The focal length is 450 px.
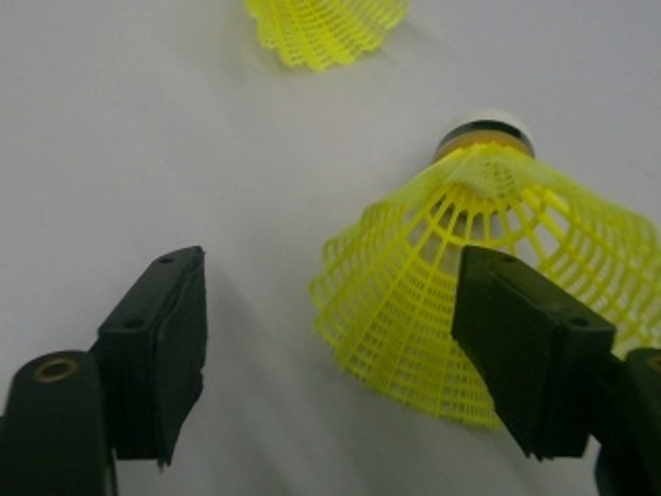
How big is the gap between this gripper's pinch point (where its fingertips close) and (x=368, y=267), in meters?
0.014

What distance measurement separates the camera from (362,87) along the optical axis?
0.157 meters

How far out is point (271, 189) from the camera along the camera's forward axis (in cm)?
13.0

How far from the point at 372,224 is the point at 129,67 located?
9.5cm

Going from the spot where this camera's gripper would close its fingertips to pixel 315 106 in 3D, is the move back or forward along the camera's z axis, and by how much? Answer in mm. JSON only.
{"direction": "forward", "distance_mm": 36}

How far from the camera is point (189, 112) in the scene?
0.453ft

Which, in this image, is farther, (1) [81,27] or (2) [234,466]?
(1) [81,27]

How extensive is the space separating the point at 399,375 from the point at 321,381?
19mm

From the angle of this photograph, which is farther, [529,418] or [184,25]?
[184,25]

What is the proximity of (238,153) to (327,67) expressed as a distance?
51 millimetres

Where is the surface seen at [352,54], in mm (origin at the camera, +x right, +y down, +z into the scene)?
(7, -69, 161)

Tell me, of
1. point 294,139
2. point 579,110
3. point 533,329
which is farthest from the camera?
point 579,110

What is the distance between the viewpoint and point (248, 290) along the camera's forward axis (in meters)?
0.114

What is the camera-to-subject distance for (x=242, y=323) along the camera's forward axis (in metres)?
0.110

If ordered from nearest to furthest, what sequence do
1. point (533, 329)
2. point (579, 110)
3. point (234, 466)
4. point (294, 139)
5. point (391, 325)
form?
point (533, 329) → point (234, 466) → point (391, 325) → point (294, 139) → point (579, 110)

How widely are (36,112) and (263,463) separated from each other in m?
0.119

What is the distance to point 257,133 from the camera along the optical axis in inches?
5.46

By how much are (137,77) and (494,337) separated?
130 millimetres

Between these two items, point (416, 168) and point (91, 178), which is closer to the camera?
point (91, 178)

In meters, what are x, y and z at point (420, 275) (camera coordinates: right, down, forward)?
(0.024, 0.008, 0.124)

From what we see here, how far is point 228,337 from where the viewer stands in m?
0.108

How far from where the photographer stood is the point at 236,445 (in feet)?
0.318

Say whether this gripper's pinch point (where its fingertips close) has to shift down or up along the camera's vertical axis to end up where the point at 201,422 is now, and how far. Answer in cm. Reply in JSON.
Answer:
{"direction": "down", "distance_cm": 3.2}

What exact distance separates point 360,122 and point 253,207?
1.93 inches

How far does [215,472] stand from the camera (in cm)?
9.4

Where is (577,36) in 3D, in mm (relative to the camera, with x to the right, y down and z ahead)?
(102, -88, 194)

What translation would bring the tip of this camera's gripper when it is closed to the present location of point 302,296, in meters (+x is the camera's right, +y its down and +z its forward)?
(-0.007, 0.006, 0.003)
